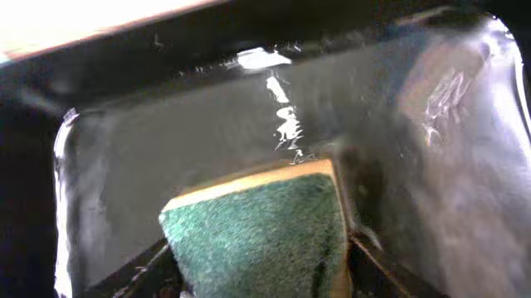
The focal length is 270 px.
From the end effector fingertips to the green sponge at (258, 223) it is 2 cm.
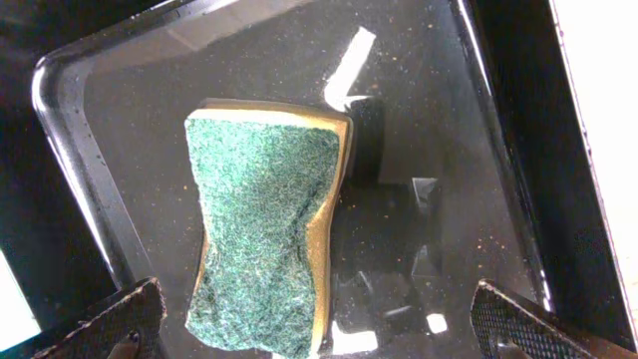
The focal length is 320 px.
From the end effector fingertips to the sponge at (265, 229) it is 3 cm.
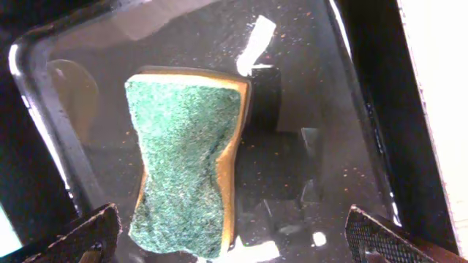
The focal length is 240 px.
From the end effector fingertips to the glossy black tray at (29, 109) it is 13 cm.
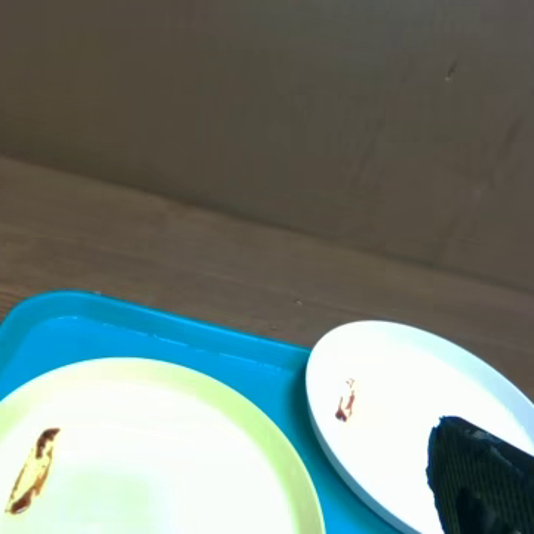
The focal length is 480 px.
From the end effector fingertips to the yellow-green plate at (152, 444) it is 20 cm.
